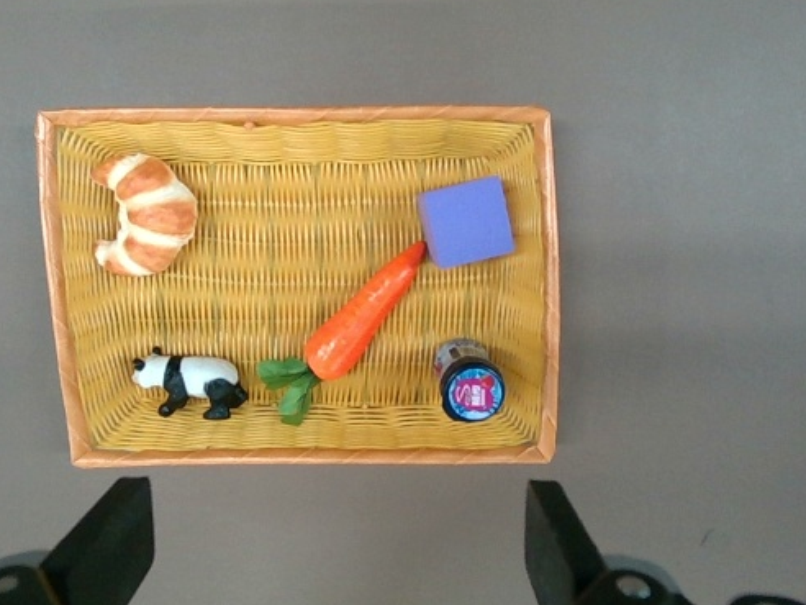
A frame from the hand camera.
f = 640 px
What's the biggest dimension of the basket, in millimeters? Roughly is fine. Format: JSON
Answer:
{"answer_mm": 396}
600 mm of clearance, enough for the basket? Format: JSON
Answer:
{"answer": true}
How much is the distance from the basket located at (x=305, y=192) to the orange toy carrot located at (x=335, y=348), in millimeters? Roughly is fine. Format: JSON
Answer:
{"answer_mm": 135}
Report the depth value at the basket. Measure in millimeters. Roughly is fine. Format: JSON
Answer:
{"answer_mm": 544}
